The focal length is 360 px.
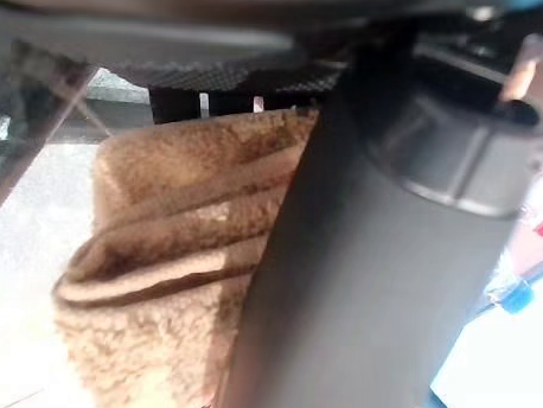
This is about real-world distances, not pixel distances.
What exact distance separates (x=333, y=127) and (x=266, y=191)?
28 mm

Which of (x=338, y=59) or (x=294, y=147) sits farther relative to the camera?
(x=294, y=147)

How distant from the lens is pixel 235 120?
87 mm

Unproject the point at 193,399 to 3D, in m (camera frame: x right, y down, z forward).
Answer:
(-0.018, 0.044, 0.083)

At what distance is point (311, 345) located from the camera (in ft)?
0.213

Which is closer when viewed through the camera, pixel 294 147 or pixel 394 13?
pixel 394 13

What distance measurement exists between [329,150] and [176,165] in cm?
4.1

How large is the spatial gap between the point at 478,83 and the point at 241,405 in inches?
2.77

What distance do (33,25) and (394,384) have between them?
8.6 cm

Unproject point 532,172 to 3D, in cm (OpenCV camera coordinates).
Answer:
(3.8, -0.5, 5.5)

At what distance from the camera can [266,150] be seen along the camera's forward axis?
0.089m

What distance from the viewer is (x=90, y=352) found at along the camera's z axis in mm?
74

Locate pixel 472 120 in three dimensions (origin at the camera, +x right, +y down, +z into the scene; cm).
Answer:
(2.7, -1.1, 4.9)

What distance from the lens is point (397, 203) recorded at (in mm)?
53

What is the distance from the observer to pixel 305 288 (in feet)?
0.208

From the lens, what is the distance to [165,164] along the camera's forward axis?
0.278 ft

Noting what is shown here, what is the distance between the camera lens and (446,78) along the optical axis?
52mm

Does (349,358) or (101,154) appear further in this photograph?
(101,154)

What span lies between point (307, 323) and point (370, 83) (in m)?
0.041

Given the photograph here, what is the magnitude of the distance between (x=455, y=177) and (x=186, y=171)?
5.7cm

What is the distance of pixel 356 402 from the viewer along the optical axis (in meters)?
0.066
